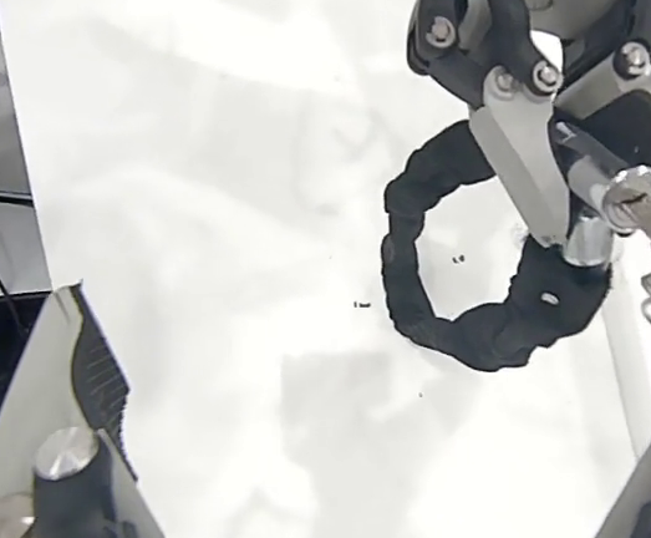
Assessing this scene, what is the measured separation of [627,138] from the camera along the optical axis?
166mm

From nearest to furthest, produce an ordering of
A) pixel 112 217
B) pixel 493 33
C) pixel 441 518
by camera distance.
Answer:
pixel 493 33 → pixel 441 518 → pixel 112 217

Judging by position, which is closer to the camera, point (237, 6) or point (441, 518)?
point (441, 518)

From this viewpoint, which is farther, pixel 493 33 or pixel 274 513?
pixel 274 513

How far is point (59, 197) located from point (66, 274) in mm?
59

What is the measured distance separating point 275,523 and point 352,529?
5.3 centimetres

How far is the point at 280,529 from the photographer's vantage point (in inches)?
16.44

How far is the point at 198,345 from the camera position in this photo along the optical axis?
0.44m

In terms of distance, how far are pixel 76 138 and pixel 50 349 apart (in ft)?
1.33

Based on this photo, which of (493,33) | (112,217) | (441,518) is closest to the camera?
(493,33)

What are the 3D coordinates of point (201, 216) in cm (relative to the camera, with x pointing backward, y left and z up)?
(-45.7, 9.5, 4.0)

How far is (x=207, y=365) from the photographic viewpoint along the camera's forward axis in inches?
17.26

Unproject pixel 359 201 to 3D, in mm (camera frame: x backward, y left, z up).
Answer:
(-456, -22, 52)

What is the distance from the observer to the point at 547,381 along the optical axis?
1.409 ft

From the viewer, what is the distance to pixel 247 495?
0.42 meters

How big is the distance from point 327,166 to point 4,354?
0.54 meters

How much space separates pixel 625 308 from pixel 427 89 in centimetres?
23.1

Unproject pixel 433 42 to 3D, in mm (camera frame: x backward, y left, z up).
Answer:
(-167, -30, 66)

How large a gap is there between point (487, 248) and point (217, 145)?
22.2 cm

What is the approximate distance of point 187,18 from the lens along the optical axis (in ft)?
1.59

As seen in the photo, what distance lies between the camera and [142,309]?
44.6cm

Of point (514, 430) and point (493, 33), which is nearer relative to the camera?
point (493, 33)

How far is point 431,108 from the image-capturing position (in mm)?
468
